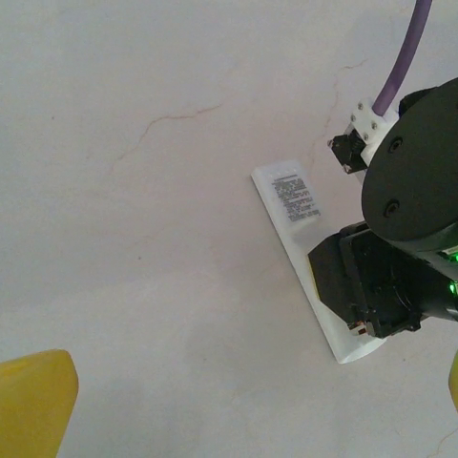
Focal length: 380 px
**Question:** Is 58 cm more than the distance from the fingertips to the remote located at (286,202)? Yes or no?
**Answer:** yes

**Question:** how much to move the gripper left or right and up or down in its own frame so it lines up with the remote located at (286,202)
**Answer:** 2.3 cm right / 4.9 cm down

